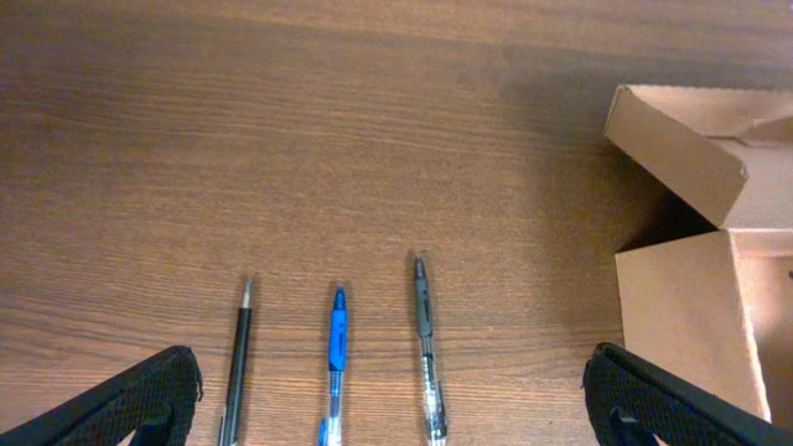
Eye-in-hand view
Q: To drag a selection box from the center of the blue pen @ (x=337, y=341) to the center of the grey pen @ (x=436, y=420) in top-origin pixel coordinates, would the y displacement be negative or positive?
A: positive
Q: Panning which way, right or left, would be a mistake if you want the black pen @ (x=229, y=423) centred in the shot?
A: right
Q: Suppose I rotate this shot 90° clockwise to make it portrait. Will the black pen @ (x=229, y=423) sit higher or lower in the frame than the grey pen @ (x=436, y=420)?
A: higher
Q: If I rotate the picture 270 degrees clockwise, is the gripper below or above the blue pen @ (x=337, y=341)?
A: above
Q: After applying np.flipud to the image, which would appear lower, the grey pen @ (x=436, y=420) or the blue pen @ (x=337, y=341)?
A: the blue pen
